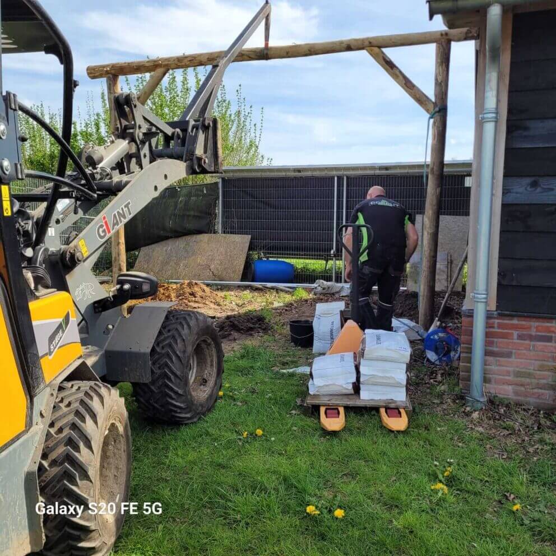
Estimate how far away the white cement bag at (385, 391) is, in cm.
390.6
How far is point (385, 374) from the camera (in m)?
3.900
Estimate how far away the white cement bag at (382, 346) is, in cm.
394.5
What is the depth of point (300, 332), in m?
6.168
